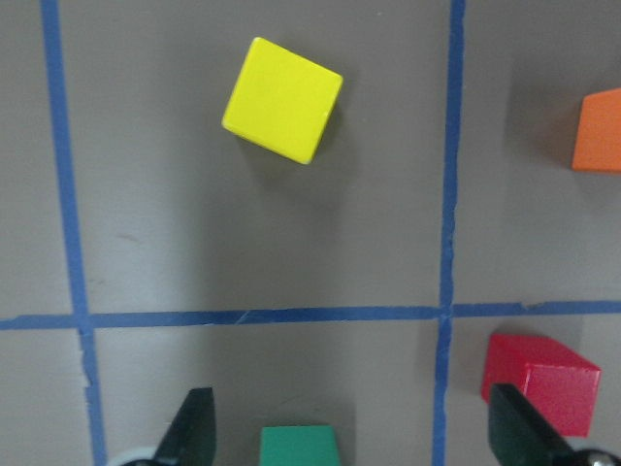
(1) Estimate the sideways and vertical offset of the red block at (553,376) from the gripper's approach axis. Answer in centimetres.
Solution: Right 14.1 cm / down 4.6 cm
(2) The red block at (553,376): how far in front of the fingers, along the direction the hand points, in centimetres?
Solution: Approximately 12.1 cm
